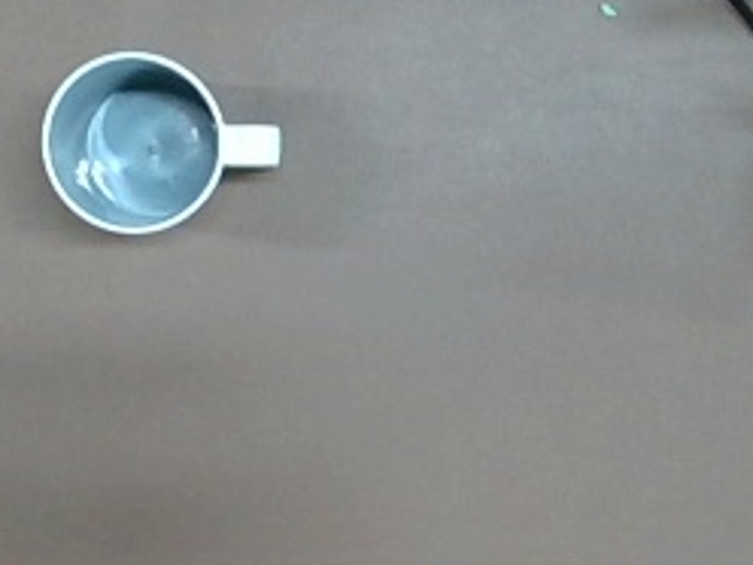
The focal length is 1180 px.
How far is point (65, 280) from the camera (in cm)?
64.0
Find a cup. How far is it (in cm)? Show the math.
Position in the image: (138, 141)
Endpoints: (57, 91), (210, 195)
Size in the image = sqrt((210 - 57)^2 + (195 - 91)^2) = 185 px
Actual size: about 9.7 cm
Distance from the camera = focal length * actual size / size in the image = 1180 * 9.7 / 185 = 61.9 cm
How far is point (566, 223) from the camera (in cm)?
63.0
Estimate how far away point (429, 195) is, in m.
0.630
